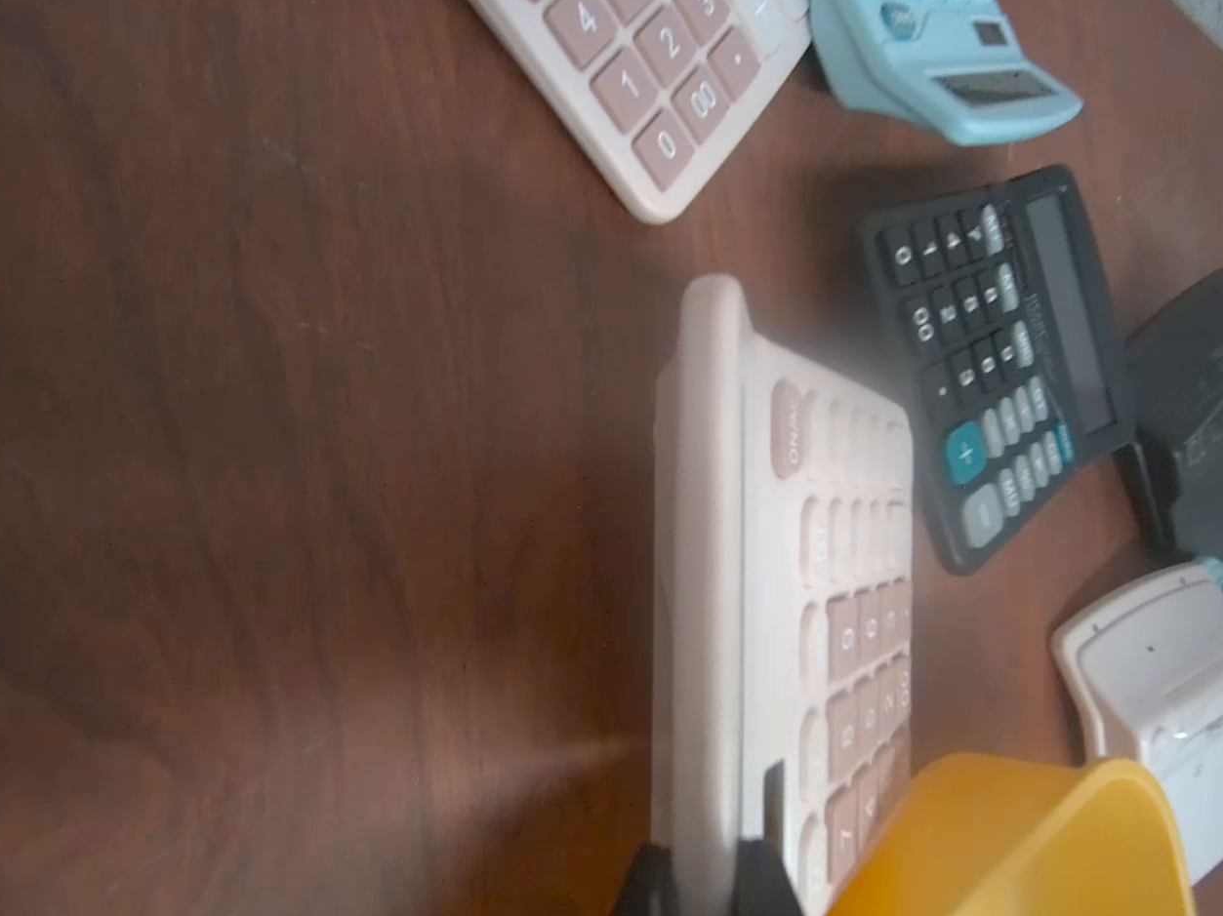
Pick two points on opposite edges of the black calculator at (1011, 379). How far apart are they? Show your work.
Actual size ~ 11.8 cm
Edges: (966, 193), (1042, 506)
Size in pixels = sqrt((1042 - 966)**2 + (506 - 193)**2) = 322 px
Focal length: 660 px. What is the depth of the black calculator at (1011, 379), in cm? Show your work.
Distance = focal length * actual size / size in pixels = 660 * 11.8 / 322 = 24.2 cm
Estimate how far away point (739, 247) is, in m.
0.220
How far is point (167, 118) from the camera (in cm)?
13.5
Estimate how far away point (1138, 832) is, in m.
0.231
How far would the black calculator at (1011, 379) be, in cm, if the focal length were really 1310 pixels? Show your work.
Distance = focal length * actual size / size in pixels = 1310 * 11.8 / 322 = 48.0 cm
